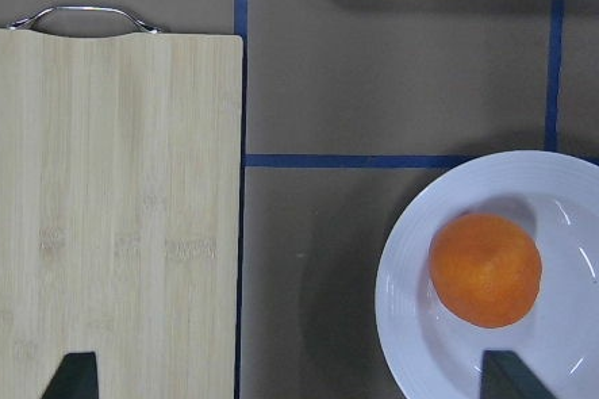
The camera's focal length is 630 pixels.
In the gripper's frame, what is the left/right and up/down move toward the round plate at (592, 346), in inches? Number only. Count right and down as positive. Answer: [10.5, 5.3]
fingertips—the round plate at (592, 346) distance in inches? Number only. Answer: 17.0
